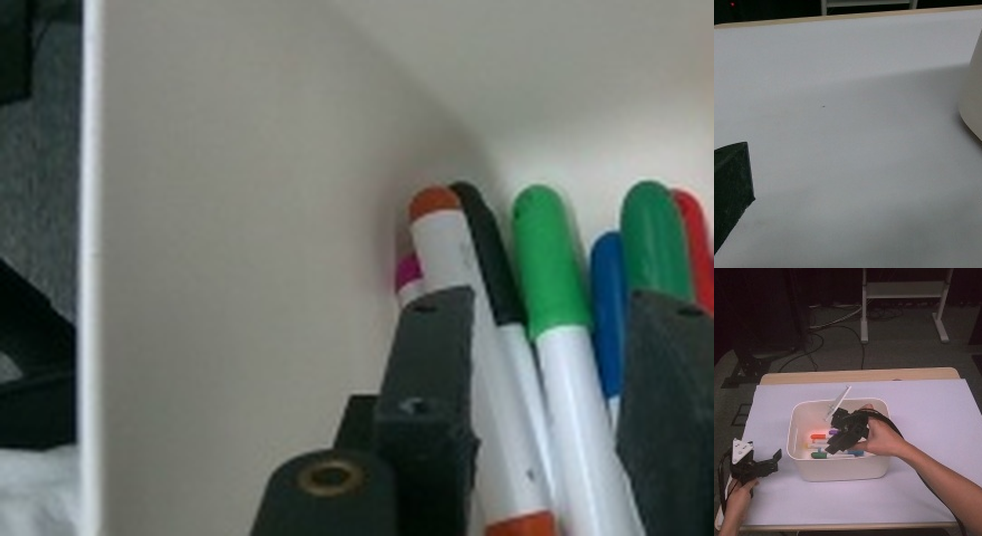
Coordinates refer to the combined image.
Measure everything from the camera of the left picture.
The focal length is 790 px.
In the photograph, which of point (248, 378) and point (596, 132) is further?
point (596, 132)

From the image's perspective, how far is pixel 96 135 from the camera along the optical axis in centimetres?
9.5

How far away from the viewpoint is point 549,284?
196 mm

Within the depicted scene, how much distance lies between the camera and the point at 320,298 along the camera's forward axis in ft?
0.482

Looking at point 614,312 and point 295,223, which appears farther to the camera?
point 614,312

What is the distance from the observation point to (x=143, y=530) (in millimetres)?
81

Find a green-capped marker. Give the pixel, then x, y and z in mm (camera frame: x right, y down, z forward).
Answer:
(581, 443), at (54, 43, 183)

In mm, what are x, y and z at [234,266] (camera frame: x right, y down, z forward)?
(-17, 0, 118)

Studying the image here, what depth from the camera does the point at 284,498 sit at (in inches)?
2.62

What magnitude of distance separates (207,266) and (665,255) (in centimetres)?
12.2

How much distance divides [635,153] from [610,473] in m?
0.091

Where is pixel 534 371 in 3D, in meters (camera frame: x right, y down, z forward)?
(0.045, 0.026, 0.196)

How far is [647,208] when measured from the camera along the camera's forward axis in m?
0.192

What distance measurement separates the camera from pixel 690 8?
180mm

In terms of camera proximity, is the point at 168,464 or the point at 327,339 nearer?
the point at 168,464

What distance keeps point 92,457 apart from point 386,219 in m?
0.117

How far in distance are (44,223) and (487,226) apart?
1040 millimetres

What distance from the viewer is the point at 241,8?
13.7 cm
